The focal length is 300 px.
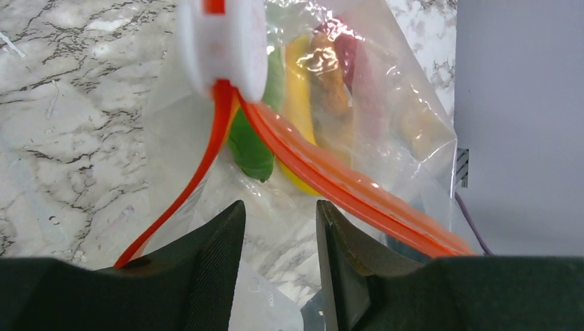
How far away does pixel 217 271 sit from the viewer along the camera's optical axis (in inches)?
3.71

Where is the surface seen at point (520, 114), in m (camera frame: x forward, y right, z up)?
(0.514, 0.393, 0.096)

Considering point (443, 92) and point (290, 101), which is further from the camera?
point (443, 92)

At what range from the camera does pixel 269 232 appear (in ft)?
0.911

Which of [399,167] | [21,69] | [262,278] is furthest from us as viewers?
[399,167]

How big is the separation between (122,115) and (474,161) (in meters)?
0.641

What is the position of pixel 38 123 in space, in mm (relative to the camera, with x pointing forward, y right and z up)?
(150, -130, 23)

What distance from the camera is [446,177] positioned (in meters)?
0.569

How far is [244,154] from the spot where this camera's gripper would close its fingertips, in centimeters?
8.4

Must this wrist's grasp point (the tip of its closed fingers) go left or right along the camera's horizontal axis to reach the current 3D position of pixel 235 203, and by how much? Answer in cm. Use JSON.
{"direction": "left", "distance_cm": 2.0}

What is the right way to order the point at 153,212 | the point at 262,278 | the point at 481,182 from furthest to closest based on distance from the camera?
1. the point at 481,182
2. the point at 262,278
3. the point at 153,212

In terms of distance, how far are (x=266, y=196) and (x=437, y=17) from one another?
15.25 inches

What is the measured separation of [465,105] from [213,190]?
1.763ft

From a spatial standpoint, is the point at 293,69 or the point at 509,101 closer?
the point at 293,69

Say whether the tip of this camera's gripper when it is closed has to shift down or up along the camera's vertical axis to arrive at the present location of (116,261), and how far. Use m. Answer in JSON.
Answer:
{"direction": "down", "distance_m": 0.040}

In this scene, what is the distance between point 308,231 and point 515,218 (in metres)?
0.519

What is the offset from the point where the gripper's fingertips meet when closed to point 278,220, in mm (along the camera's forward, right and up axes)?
(133, -8, -30)

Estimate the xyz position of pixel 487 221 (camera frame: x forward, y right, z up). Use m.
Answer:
(0.643, 0.420, -0.112)

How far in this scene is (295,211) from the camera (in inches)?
11.69

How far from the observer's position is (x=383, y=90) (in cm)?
36.0

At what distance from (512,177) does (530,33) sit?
25.9 cm

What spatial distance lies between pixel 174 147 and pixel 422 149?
399 mm

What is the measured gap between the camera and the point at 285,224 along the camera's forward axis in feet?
0.953

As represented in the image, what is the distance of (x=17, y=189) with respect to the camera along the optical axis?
14.9 cm

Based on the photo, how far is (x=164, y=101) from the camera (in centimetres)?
19.1

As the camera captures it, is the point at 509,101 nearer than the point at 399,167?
No

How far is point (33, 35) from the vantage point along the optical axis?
0.143 metres
